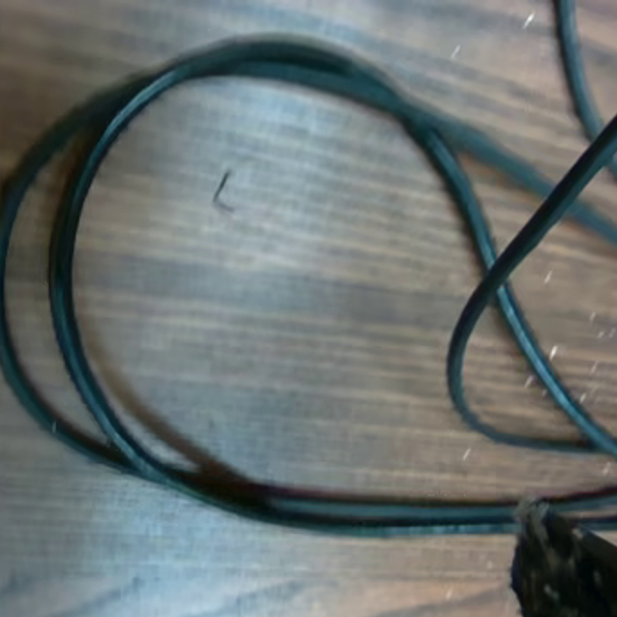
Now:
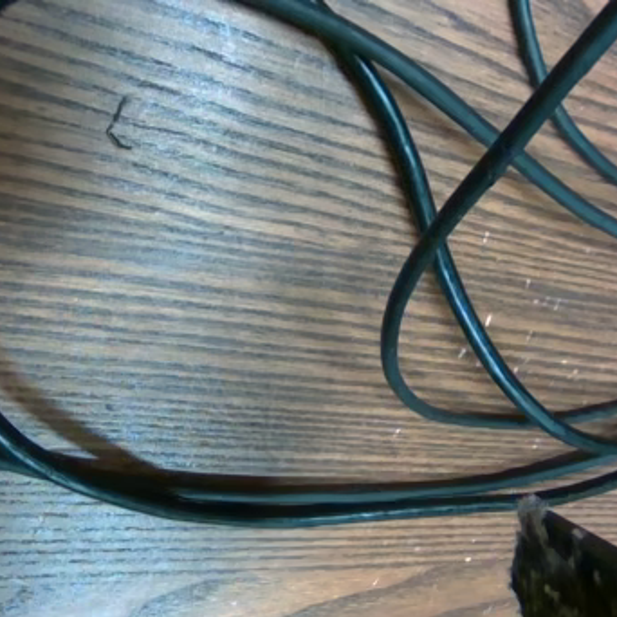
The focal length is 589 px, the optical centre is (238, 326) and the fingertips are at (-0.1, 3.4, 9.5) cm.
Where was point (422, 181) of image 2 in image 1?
[484, 229]
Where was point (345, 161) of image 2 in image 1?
[415, 214]
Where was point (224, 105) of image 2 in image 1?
[311, 172]
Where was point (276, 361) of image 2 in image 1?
[356, 387]
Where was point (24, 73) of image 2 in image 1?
[150, 155]
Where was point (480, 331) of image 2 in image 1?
[544, 360]
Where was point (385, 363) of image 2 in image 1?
[451, 389]
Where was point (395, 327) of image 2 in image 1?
[460, 357]
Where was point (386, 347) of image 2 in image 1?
[452, 374]
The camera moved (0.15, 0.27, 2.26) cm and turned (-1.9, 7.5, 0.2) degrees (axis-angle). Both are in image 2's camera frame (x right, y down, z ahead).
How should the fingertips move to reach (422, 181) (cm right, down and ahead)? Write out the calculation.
In image 1: (484, 229)
Lens distortion: small
Without the rotation = (484, 229) rotated by (1.9, -7.5, -0.2) degrees = (398, 213)
Parallax in y = 213 - 181 = 32 px
Pixels from centre = 213 - 326 = -113 px
Depth = (focal length × move down - pixels from centre × move ahead) / parallax = (589 × 0.27 - (-113) × 2.26) / 32 = (159.03 - (-255.38)) / 32 = 414.41 / 32 = 13.0 cm
Right of the camera = (x - centre x) × depth / focal length = (422 - 238) × 13.0 / 589 = 4.1 cm
Down from the camera = (y - centre y) × depth / focal length = (181 - 326) × 13.0 / 589 = -3.2 cm
Offset = (right, down, depth) - fingertips = (4.1, -3.2, 13.0) - (-0.1, 3.4, 9.5) = (4.2, -6.6, 3.5) cm
Between the fingers? no
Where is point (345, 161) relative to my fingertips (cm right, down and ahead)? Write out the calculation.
In image 1: (415, 214)
Lens distortion: small
Without the rotation = (415, 214) rotated by (1.9, -7.5, -0.2) degrees = (334, 197)
Parallax in y = 197 - 161 = 36 px
Pixels from centre = 197 - 326 = -129 px
Depth = (focal length × move down - pixels from centre × move ahead) / parallax = (589 × 0.27 - (-129) × 2.26) / 36 = (159.03 - (-291.54)) / 36 = 450.57 / 36 = 12.5 cm
Right of the camera = (x - centre x) × depth / focal length = (345 - 238) × 12.5 / 589 = 2.3 cm
Down from the camera = (y - centre y) × depth / focal length = (161 - 326) × 12.5 / 589 = -3.5 cm
Offset = (right, down, depth) - fingertips = (2.3, -3.5, 12.5) - (-0.1, 3.4, 9.5) = (2.4, -6.9, 3.0) cm
Between the fingers? no
